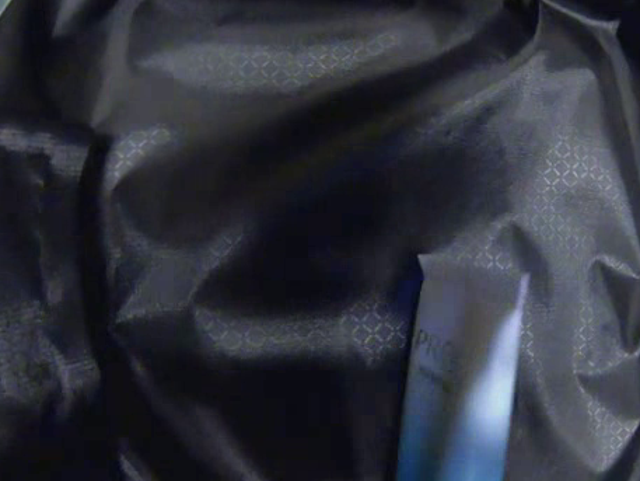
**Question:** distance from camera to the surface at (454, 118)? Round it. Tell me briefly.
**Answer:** Around 13 cm.

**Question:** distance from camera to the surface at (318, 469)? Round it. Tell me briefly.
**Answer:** Around 12 cm.

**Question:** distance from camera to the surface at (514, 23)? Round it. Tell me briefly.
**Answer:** Around 14 cm.

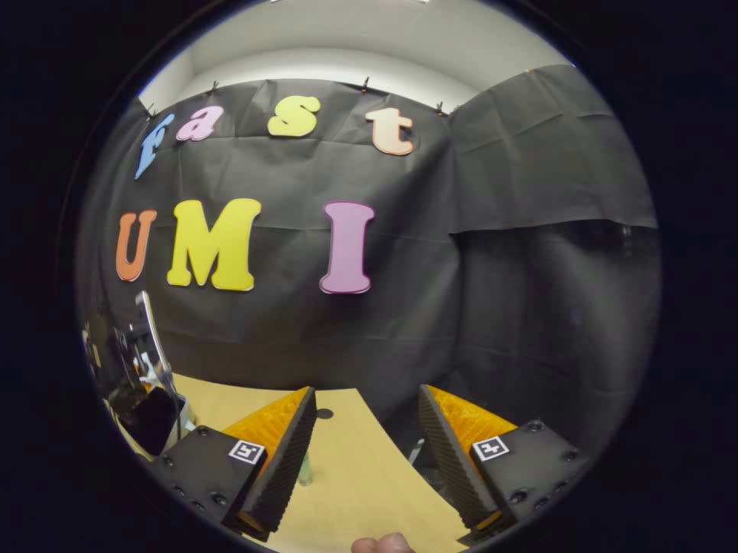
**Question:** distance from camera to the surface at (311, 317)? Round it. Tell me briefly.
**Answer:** Around 79 cm.

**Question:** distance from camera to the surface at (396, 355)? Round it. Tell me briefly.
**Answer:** Around 88 cm.

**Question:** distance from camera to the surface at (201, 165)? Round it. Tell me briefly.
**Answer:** Around 66 cm.

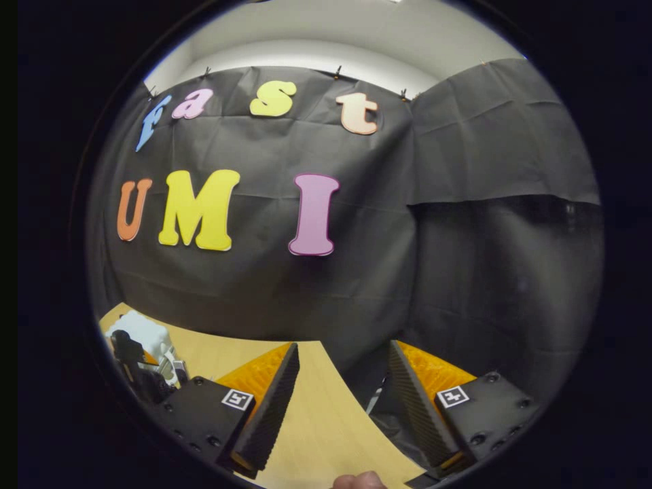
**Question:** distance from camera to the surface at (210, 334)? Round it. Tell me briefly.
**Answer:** Around 73 cm.

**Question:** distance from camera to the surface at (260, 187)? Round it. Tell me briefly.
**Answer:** Around 77 cm.

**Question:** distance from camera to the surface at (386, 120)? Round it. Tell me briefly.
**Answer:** Around 95 cm.

